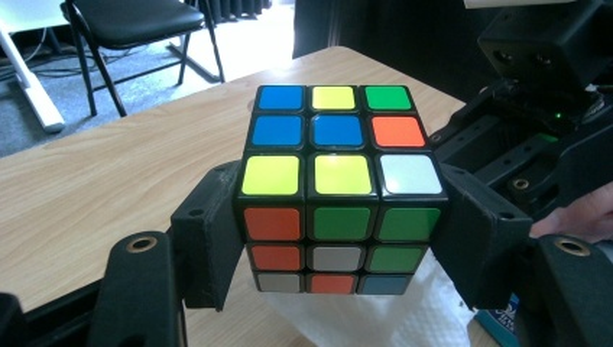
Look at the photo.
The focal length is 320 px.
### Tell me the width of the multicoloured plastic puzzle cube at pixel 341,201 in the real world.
4.9 centimeters wide.

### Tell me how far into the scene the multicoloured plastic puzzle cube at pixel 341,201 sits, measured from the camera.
It's roughly 7.3 centimeters from the lens.

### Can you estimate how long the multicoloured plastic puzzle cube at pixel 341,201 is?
Looks like 6.9 centimeters.

